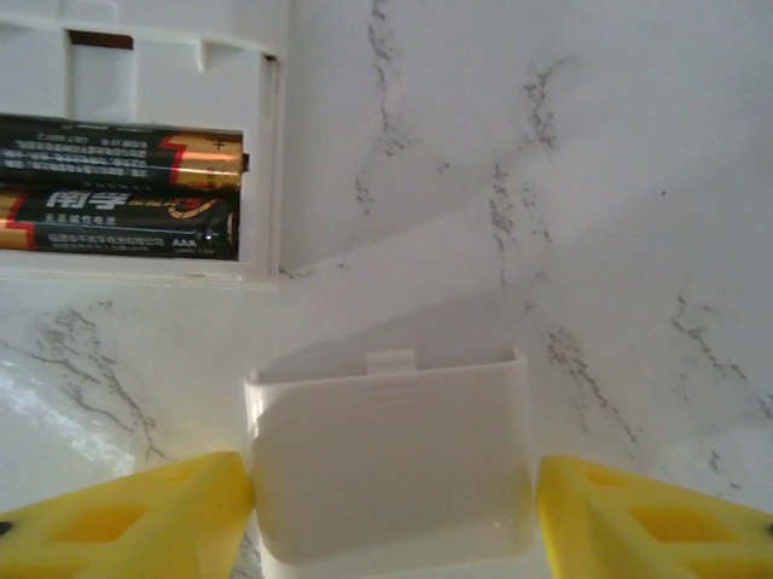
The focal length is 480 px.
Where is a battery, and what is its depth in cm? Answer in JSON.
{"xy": [54, 220], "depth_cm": 7.4}
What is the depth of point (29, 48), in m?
0.070
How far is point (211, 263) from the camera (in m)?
0.076
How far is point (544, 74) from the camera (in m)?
0.095
